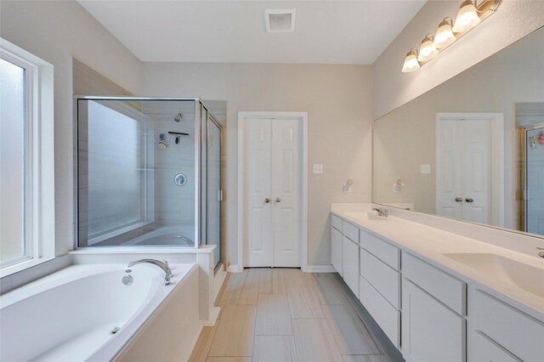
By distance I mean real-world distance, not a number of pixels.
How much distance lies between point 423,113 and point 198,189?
2024 mm

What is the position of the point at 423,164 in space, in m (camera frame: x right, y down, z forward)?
(1.29, -0.14, 1.84)

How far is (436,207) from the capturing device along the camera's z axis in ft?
5.58

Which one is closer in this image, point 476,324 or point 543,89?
point 476,324

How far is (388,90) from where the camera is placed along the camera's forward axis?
2.36 m

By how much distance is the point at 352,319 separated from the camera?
1.79m

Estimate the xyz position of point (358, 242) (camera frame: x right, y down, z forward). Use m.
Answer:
(0.76, 0.54, 1.91)

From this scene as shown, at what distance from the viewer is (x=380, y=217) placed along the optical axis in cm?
231

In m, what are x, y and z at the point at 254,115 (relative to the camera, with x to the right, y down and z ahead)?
(-0.21, -0.80, 2.67)

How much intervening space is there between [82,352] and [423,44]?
309 centimetres

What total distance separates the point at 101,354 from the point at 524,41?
2352 millimetres

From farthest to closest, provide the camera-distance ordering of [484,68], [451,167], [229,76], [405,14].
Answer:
[229,76] → [405,14] → [451,167] → [484,68]

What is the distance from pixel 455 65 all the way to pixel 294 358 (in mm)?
2280

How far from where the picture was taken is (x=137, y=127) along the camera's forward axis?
208 cm

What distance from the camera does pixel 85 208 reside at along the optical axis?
178 centimetres

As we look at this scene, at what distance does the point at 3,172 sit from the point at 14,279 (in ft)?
2.15

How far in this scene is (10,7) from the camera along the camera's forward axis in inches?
49.2

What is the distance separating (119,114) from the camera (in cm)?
196

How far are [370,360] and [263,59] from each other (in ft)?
9.63

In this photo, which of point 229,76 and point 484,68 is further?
point 229,76

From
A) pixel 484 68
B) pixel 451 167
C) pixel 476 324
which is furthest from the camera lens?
pixel 451 167

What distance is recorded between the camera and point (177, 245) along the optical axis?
1846mm

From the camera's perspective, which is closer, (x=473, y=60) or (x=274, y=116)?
(x=473, y=60)
